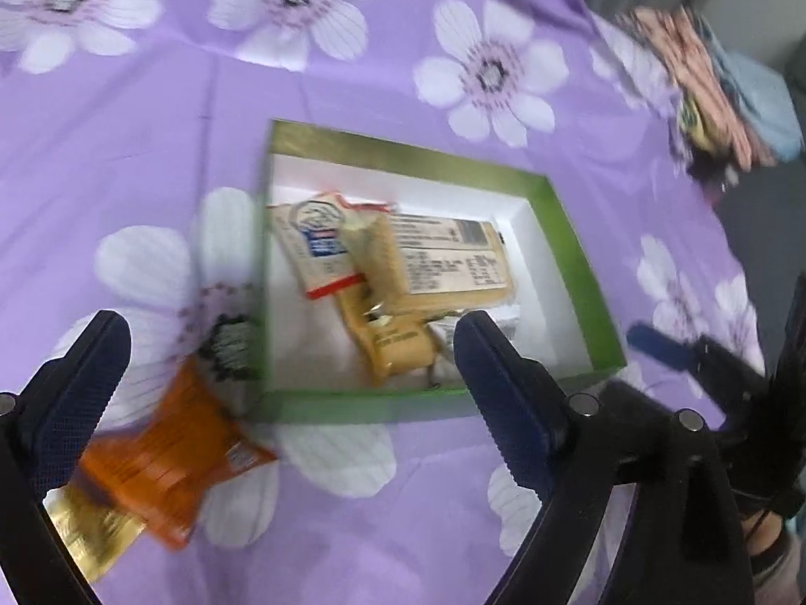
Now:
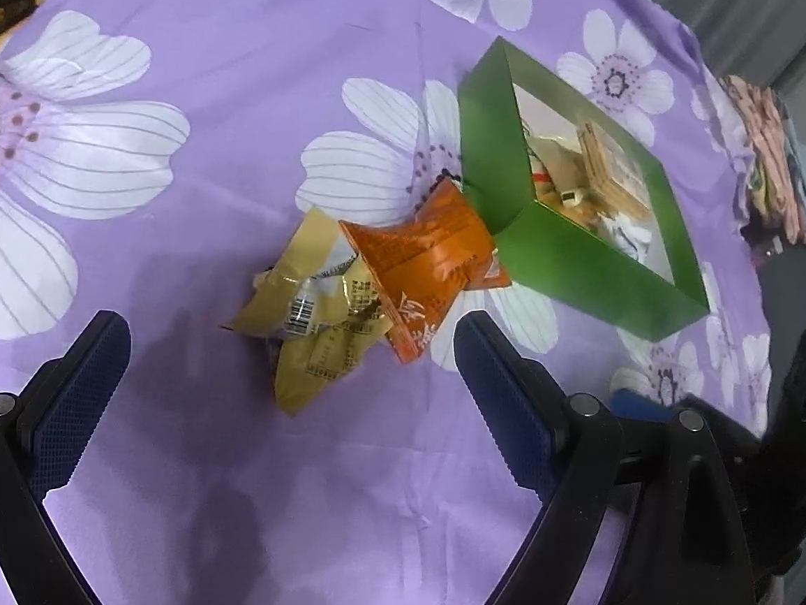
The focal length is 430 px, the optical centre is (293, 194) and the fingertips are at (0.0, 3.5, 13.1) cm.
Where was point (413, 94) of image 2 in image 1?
[182, 227]
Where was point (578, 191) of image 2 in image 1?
[381, 307]
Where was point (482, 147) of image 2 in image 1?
[261, 273]
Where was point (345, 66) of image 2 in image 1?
[102, 221]
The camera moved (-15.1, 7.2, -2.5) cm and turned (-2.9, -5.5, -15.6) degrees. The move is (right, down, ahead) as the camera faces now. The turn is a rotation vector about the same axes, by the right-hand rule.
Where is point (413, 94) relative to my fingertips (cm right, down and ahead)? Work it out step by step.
Match in image 1: (182, 227)
Lens distortion: small
Without the rotation = (182, 227) rotated by (2.9, 5.5, 15.6) degrees = (223, 180)
Disparity in x = 223 − 413 = -190 px
Pixels from centre = 223 − 293 = -70 px
Depth = (focal length × move right − pixels from centre × move ahead) / disparity = (430 × (-15.1) − (-70) × (-2.5)) / (-190) = (-6493 − 175) / (-190) = -6668 / (-190) = 35.1 cm
Right of the camera ≈ 10.2 cm
Down from the camera ≈ -8.5 cm
Offset = (right, down, depth) − fingertips = (10.2, -8.5, 35.1) − (0.0, 3.5, 13.1) = (10.2, -12.0, 22.0) cm
Between the fingers? no
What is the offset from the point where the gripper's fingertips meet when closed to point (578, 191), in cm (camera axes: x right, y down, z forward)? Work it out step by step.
Match in image 1: (381, 307)
Lens distortion: too large to triangulate
Depth by eye ≈ 26.6 cm
Right of the camera ≈ 20.9 cm
Down from the camera ≈ -0.2 cm
Offset = (right, down, depth) − fingertips = (20.9, -0.2, 26.6) − (0.0, 3.5, 13.1) = (20.9, -3.7, 13.5) cm
Between the fingers? no
